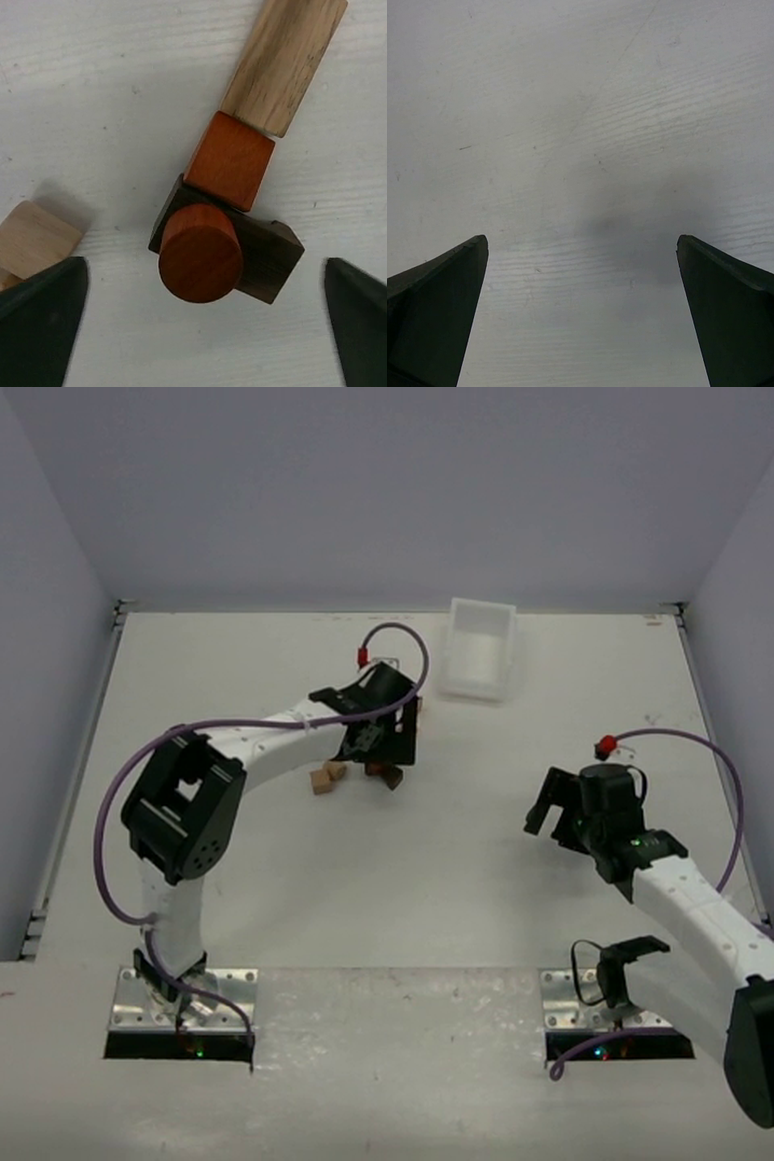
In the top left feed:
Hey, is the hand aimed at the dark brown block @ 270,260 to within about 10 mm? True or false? False.
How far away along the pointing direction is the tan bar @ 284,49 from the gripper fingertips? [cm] 8.2 cm more.
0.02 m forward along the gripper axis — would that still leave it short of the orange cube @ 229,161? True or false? True.
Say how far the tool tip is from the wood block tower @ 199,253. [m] Estimated at 0.011 m.
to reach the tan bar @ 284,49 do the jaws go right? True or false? True.
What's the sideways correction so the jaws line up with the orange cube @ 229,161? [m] About 0.011 m right, I think.
